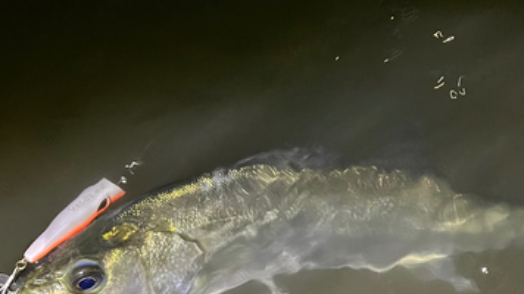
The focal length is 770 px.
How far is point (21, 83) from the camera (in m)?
0.595
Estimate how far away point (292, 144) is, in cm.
60.5
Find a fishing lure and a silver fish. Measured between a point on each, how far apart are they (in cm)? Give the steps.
Fishing lure: pixel (68, 224), depth: about 51.1 cm
Silver fish: pixel (273, 238), depth: about 56.0 cm
Difference across the image: about 13.3 cm
Depth difference = 56.0 - 51.1 = 4.9 cm
Distance = sqrt(difference across the image^2 + depth difference^2) = sqrt(13.3^2 + 4.9^2) = 14.2 cm
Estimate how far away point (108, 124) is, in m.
0.611
